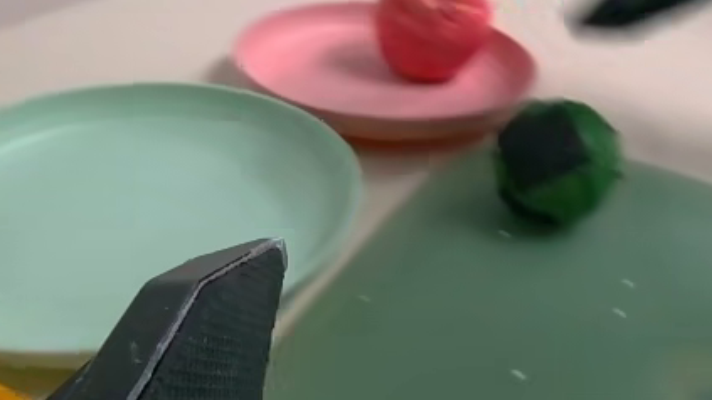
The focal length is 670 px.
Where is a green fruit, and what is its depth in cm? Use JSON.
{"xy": [559, 150], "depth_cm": 29.8}
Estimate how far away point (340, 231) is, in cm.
28.1
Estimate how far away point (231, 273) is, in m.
0.08
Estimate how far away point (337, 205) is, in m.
0.30
